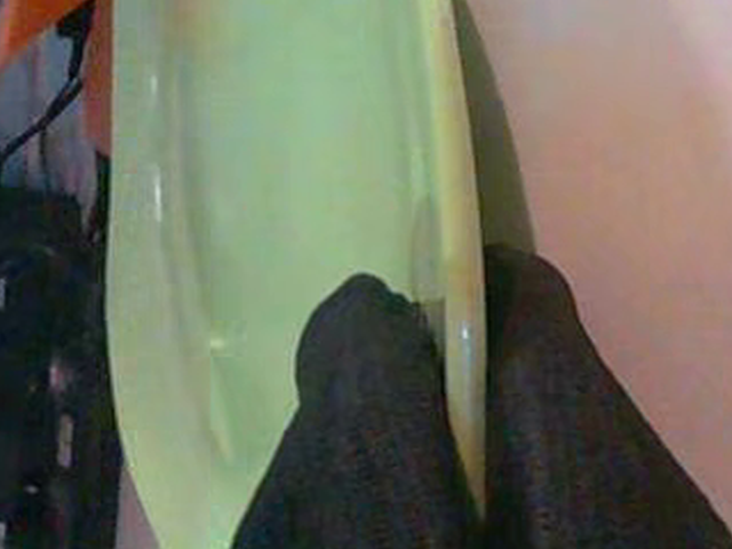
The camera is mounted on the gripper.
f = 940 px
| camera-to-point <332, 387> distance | 0.072 metres |
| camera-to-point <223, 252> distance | 0.205 metres |
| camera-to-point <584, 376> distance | 0.070 metres |
